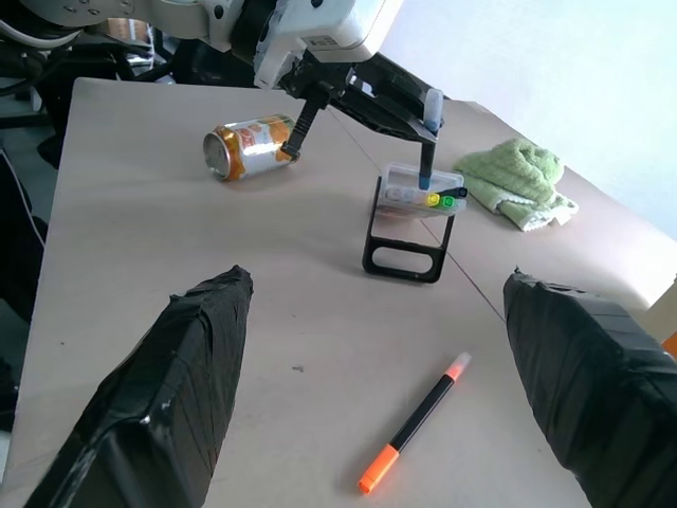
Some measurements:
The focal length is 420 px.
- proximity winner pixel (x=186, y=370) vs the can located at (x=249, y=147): Pixel (x=186, y=370)
